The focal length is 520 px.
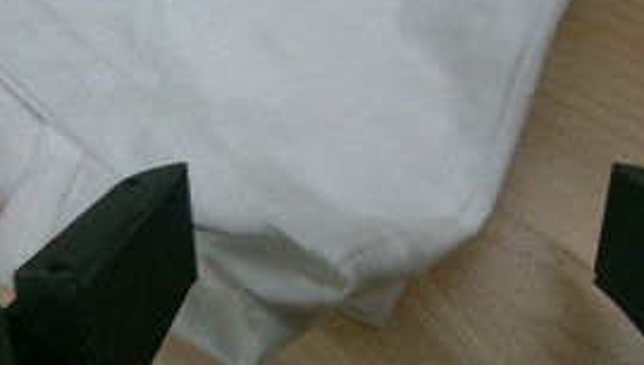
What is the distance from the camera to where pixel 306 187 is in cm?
9.9

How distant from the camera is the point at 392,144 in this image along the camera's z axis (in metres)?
0.101

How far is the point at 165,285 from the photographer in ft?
0.275

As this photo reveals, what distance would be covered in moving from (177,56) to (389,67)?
2.28 inches

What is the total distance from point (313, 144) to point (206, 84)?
0.046m

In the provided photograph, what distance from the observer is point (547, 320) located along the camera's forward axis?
0.117 meters

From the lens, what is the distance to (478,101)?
0.325 feet

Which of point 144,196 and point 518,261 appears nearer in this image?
point 144,196

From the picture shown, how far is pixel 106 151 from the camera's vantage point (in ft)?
0.386

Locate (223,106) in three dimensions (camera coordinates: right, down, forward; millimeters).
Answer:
(-25, -20, 133)

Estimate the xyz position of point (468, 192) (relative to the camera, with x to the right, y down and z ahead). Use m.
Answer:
(0.027, 0.002, 0.093)

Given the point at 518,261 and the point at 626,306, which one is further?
the point at 518,261

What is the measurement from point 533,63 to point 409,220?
3.9 centimetres

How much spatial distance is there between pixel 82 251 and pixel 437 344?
8.4cm

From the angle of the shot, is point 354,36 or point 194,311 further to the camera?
point 354,36

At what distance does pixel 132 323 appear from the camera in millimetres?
74

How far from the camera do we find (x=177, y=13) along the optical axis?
14.7cm

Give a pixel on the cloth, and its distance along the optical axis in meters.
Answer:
(301, 48), 0.136 meters
